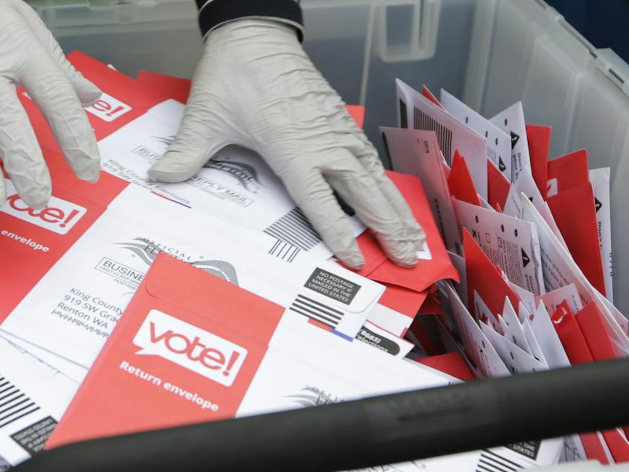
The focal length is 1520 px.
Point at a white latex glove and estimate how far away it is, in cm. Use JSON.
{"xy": [290, 136], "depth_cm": 84.4}
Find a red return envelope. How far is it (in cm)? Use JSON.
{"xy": [217, 360], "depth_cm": 71.9}
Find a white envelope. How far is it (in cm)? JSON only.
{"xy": [213, 183], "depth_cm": 85.4}
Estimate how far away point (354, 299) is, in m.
0.778
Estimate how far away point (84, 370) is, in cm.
71.6
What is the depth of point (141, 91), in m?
0.909
